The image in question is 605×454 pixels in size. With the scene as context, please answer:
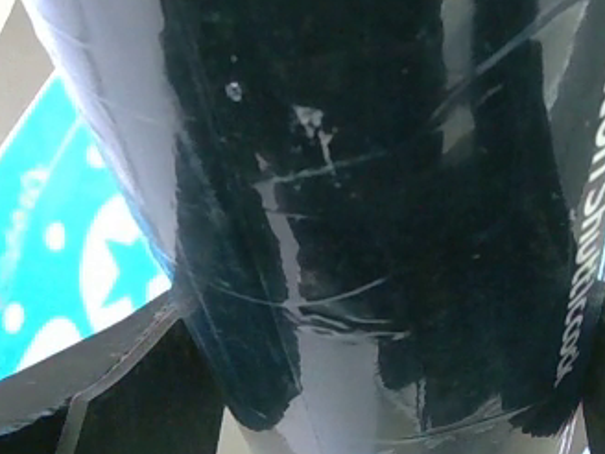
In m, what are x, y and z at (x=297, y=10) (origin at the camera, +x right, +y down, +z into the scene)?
(0.000, -0.018, 0.060)

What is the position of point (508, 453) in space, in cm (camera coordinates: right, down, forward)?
(3.2, 3.5, 11.0)

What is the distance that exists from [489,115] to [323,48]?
1.8 centimetres

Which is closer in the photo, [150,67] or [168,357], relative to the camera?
[150,67]

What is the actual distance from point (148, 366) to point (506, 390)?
49mm

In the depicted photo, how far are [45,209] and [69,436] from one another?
1.482ft

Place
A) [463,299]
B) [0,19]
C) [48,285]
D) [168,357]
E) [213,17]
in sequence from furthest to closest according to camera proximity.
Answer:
[0,19]
[48,285]
[168,357]
[463,299]
[213,17]

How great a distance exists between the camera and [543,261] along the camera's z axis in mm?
85

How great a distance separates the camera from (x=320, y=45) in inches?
2.43

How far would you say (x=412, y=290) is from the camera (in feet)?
0.269

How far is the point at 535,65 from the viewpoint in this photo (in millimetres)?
66

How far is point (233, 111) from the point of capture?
0.068m

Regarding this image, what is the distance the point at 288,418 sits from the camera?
106 mm

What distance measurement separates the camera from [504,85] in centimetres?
6.6

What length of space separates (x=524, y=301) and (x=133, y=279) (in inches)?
15.23

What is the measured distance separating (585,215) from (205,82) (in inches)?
1.90

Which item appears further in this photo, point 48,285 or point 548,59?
point 48,285

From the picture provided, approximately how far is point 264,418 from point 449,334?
0.037m

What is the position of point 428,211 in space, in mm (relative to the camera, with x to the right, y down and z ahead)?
(13, -2, 74)

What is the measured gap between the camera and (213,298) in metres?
0.093

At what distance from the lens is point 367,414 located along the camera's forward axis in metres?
0.099

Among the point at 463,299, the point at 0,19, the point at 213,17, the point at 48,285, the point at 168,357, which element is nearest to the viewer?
the point at 213,17

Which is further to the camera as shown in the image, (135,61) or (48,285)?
(48,285)
